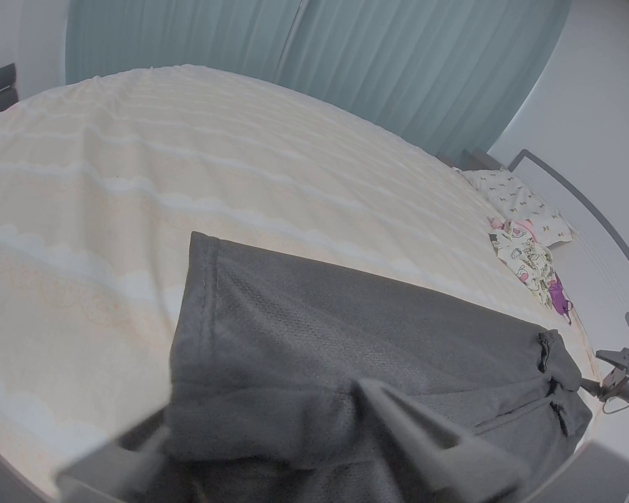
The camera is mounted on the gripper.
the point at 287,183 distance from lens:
21.1 cm
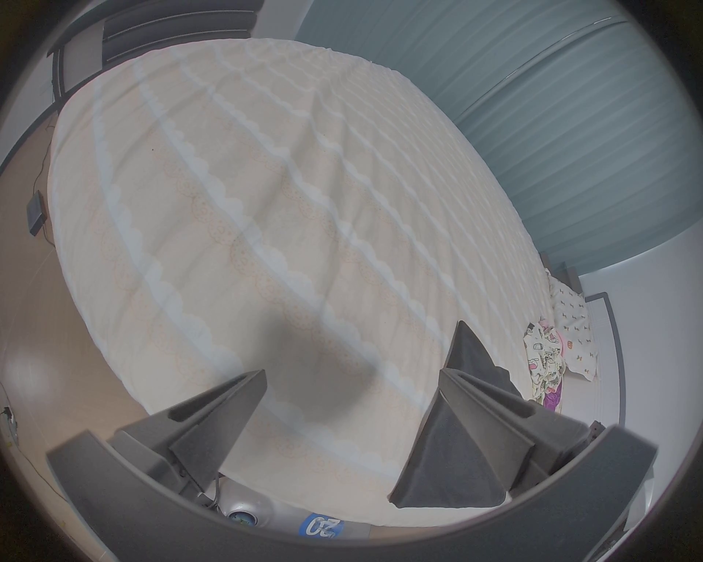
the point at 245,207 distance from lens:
13.7 cm
